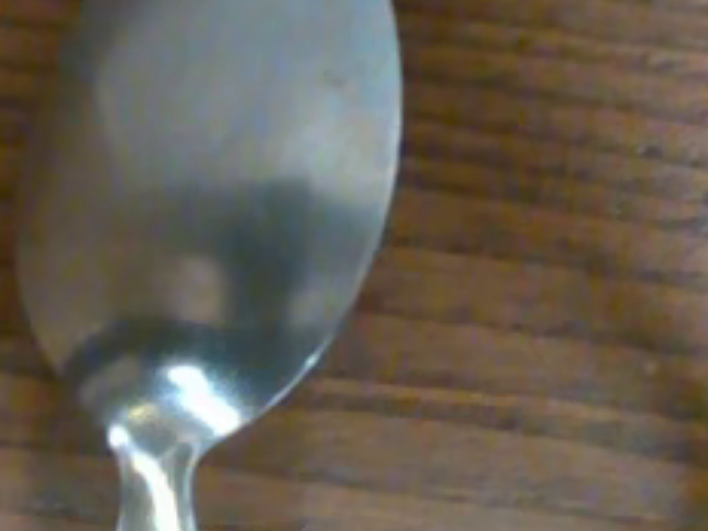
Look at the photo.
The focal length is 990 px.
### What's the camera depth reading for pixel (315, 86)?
About 7.1 cm.

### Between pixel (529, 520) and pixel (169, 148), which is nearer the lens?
Pixel (169, 148).

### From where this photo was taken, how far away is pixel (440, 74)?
About 8.2 cm.

